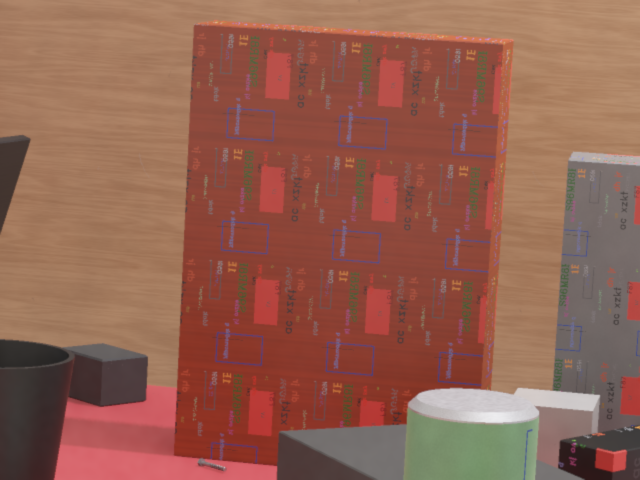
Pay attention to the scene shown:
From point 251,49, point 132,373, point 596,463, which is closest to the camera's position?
point 596,463

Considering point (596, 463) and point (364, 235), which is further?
point (364, 235)

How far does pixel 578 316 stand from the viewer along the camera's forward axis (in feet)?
5.352

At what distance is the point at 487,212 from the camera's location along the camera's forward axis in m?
1.542

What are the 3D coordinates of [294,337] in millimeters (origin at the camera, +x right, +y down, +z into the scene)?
(-17, 63, 1576)

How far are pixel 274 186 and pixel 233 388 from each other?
0.136 meters

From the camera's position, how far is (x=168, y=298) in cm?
206.4

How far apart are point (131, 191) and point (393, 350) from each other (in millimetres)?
549

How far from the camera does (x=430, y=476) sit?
47.34 inches

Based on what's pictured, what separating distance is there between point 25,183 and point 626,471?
777 millimetres

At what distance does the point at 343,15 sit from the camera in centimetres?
199.9

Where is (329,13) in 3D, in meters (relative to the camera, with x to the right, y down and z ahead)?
(0.008, -0.186, 2.002)

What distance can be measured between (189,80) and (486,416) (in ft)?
2.926

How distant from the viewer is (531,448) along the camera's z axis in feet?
3.969

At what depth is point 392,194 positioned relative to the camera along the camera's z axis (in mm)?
1552

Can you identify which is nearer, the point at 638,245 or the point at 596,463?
the point at 596,463

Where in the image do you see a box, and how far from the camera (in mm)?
(335, 229), 1562 mm

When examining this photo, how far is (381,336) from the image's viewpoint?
5.134 ft
